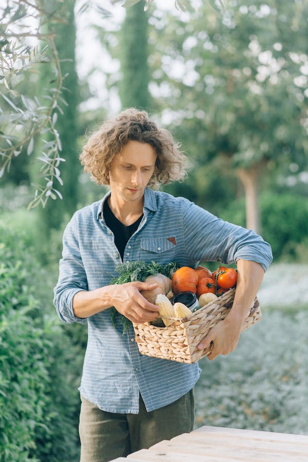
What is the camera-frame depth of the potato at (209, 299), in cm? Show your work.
Edge pixels: (199, 305), (217, 296)
Actual span parallel to the image plane: about 8.1 cm
Span in the image = sqrt((217 - 199)^2 + (305 - 296)^2) = 20 px
Focal length: about 570 px
Depth = focal length * actual span / span in the image = 570 * 8.1 / 20 = 230.8 cm
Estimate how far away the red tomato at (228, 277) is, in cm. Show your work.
Edge pixels: (226, 268), (226, 290)
Actual span parallel to the image plane: about 8.9 cm
Span in the image = 290 - 268 = 22 px
Depth = focal length * actual span / span in the image = 570 * 8.9 / 22 = 230.6 cm
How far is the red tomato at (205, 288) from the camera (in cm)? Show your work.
Edge pixels: (211, 277), (198, 296)
Actual span parallel to the image plane: about 9.1 cm
Span in the image = sqrt((211 - 198)^2 + (296 - 277)^2) = 23 px
Depth = focal length * actual span / span in the image = 570 * 9.1 / 23 = 225.5 cm
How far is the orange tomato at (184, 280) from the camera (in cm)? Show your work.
Edge pixels: (184, 266), (184, 292)
Actual span parallel to the image plane: about 9.9 cm
Span in the image = 292 - 266 = 26 px
Depth = focal length * actual span / span in the image = 570 * 9.9 / 26 = 217.0 cm
